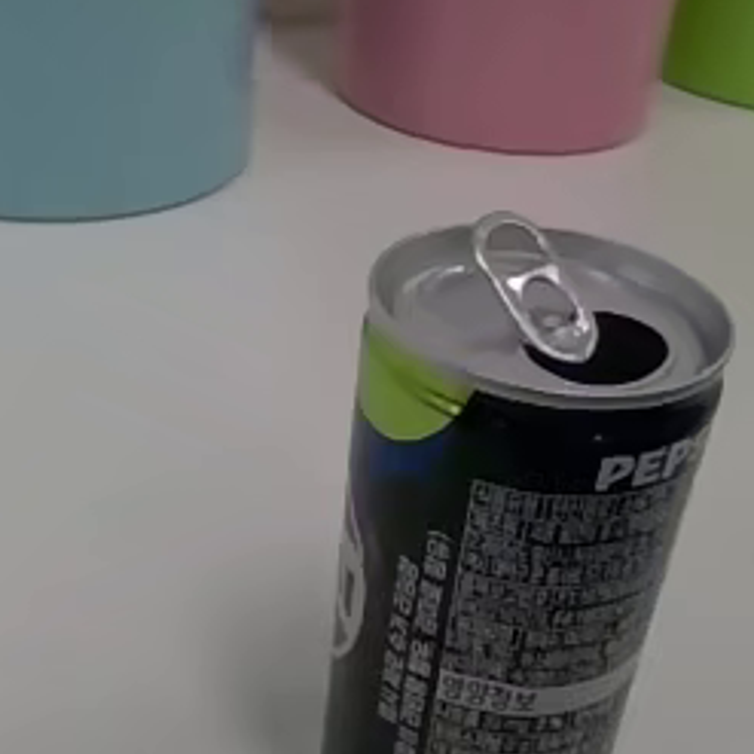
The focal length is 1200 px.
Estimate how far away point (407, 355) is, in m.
0.159
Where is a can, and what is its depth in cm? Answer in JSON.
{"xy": [514, 599], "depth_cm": 17.0}
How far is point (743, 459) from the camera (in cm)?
33.3
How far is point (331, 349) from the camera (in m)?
0.362
